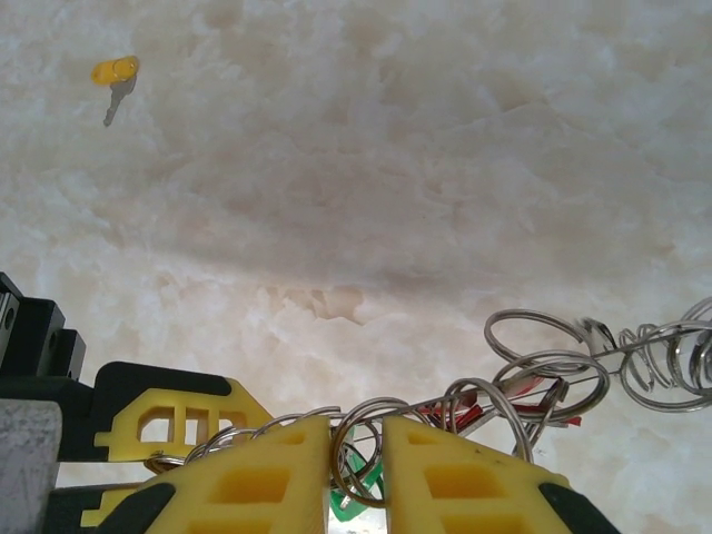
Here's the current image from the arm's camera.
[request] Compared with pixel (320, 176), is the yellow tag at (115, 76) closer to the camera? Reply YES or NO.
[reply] NO
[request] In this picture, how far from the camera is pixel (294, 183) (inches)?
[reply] 13.5 in.
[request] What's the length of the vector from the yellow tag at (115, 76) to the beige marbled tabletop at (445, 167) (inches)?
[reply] Estimated: 12.3 in.
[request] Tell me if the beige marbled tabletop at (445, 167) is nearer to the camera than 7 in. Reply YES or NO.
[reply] NO
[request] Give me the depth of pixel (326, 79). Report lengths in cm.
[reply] Roughly 35.0 cm.
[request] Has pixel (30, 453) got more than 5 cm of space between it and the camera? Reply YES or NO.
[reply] YES
